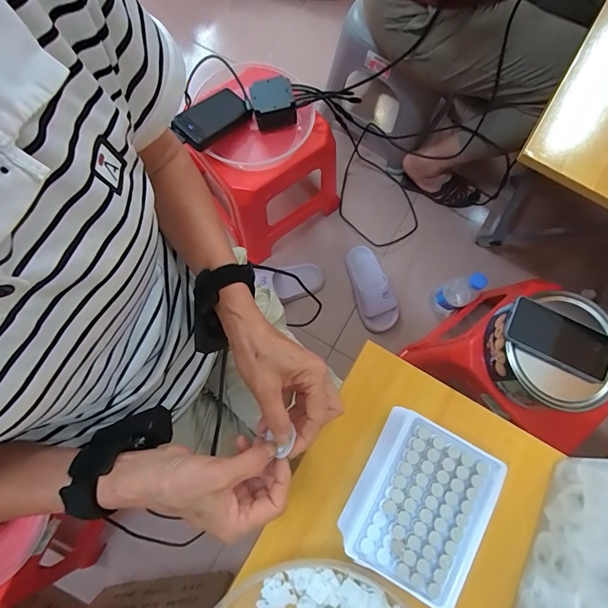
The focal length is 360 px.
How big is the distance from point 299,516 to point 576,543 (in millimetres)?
244

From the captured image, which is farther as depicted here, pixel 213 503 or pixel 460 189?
pixel 460 189

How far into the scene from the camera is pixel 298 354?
0.992ft

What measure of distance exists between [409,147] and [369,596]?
86.5cm

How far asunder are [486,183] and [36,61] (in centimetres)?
104.1

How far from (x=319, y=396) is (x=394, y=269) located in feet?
2.376

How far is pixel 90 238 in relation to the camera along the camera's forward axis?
22.5 cm

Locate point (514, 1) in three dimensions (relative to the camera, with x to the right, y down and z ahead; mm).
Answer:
(346, -499, 600)

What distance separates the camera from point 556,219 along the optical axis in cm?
93.6

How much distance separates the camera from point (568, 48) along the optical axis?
618mm

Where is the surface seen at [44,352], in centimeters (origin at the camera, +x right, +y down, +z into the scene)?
(-16.8, 3.2, 23.5)

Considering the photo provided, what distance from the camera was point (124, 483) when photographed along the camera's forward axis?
0.908 ft

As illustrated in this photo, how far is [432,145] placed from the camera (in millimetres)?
859

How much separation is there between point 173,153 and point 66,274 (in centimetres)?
17.7

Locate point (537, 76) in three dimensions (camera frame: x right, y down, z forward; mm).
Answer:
(422, -411, 658)

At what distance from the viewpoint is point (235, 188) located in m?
0.693

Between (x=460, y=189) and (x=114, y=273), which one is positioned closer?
(x=114, y=273)

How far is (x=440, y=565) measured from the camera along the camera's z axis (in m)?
0.298

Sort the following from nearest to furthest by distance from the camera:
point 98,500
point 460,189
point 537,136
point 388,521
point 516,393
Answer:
point 98,500 → point 388,521 → point 537,136 → point 516,393 → point 460,189

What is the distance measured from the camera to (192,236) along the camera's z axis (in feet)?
1.104

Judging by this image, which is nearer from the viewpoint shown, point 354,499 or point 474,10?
point 354,499

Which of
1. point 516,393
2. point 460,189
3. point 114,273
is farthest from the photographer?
point 460,189

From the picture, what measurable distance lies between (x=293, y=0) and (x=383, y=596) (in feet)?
4.392
